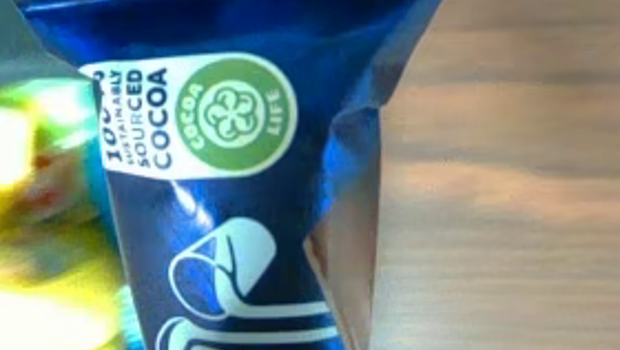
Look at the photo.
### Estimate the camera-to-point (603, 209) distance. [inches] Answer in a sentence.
The camera sees point (603, 209) at a depth of 9.4 in.

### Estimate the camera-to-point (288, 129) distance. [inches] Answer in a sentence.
The camera sees point (288, 129) at a depth of 2.4 in.

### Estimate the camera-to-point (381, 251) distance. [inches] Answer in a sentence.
The camera sees point (381, 251) at a depth of 9.8 in.

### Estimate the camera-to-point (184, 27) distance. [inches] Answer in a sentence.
The camera sees point (184, 27) at a depth of 2.4 in.

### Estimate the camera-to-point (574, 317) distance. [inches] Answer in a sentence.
The camera sees point (574, 317) at a depth of 9.7 in.

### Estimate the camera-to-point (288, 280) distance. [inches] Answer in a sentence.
The camera sees point (288, 280) at a depth of 2.5 in.

